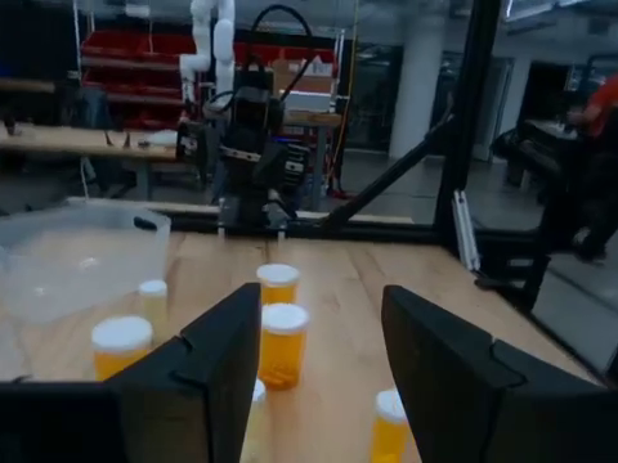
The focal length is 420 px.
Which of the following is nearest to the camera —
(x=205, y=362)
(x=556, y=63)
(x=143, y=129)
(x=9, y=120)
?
(x=205, y=362)

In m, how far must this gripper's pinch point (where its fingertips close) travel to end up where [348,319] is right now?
0.404

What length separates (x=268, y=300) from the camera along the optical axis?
1.425ft

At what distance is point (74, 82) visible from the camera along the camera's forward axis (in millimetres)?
3493

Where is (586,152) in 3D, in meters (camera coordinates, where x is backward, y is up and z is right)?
(-0.740, 0.137, 0.481)

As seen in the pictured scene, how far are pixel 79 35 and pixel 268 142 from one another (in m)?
3.888

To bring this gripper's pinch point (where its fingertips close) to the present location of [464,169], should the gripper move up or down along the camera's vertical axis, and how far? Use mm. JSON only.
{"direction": "up", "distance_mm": 131}

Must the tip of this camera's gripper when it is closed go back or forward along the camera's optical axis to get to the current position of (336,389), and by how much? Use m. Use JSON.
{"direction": "forward", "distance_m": 0.268}

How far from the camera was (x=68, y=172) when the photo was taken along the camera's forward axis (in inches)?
139.64

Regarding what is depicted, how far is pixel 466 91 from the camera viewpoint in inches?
28.35

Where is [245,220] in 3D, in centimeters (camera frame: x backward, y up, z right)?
(-73.7, 1.9, -11.4)

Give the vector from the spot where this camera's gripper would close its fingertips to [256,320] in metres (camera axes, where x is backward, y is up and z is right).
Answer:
(0.017, 0.000, -0.017)

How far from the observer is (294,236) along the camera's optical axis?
2.505ft

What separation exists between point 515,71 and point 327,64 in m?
2.872

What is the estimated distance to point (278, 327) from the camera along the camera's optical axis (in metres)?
0.347

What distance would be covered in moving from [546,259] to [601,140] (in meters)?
0.232

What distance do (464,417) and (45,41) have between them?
177.92 inches

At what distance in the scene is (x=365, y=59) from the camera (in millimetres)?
4553

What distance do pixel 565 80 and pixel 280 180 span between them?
501.2 centimetres

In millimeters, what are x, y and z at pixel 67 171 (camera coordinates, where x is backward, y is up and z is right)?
(-3546, 524, -2115)

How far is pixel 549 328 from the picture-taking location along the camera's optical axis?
0.527 metres

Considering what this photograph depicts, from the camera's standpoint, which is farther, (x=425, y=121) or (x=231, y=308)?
(x=425, y=121)

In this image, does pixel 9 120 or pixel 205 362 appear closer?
pixel 205 362

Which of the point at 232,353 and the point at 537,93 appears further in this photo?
the point at 537,93

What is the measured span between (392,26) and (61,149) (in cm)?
373.4

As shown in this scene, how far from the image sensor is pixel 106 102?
9.751 feet

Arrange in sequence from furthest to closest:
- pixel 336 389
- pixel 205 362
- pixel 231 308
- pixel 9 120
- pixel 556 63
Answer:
pixel 556 63, pixel 9 120, pixel 336 389, pixel 231 308, pixel 205 362
